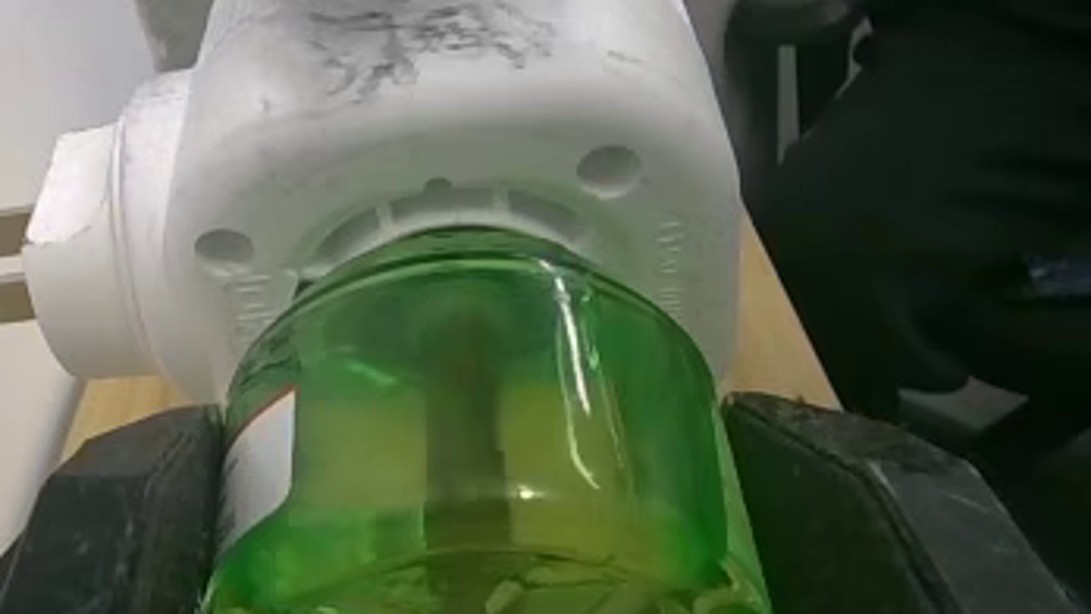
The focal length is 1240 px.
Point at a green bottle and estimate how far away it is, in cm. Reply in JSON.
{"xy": [487, 543], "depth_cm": 7.5}
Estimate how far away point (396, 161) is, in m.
0.097
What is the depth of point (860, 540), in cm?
7.3
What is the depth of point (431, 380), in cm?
8.4
